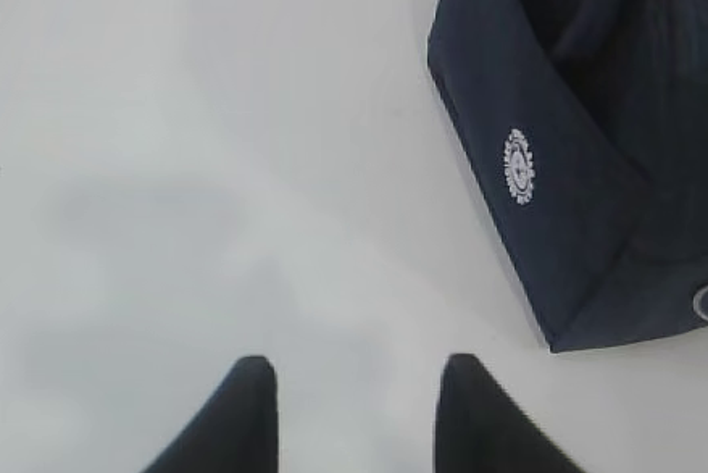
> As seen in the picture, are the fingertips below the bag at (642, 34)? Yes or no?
Yes.
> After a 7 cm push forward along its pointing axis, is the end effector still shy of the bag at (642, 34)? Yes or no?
Yes.
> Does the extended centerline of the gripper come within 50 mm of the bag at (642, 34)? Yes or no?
No.
